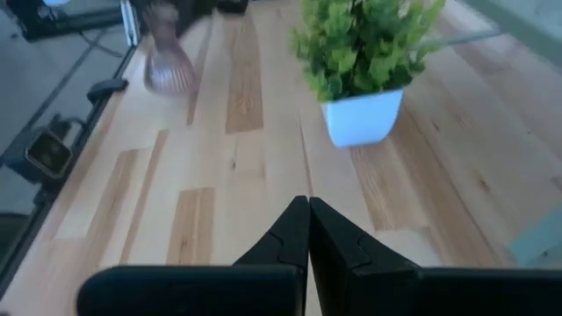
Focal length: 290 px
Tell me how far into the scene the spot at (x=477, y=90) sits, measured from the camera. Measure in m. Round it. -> 0.31 metres
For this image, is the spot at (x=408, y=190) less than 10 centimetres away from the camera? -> No
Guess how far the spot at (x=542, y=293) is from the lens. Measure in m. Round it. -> 0.04 metres
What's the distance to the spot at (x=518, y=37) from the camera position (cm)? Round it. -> 16 centimetres
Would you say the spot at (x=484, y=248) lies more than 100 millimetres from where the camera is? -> Yes
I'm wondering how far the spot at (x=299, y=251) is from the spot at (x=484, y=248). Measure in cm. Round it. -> 21 centimetres
